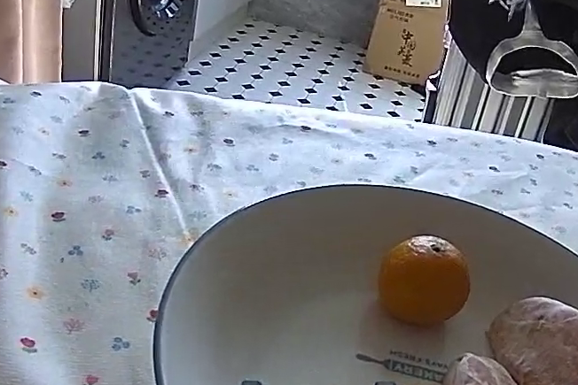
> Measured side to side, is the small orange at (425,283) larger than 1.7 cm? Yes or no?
yes
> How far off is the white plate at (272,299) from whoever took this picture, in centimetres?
26.2
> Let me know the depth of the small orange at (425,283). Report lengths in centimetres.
27.0
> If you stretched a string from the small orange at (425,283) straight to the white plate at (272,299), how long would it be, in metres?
0.063
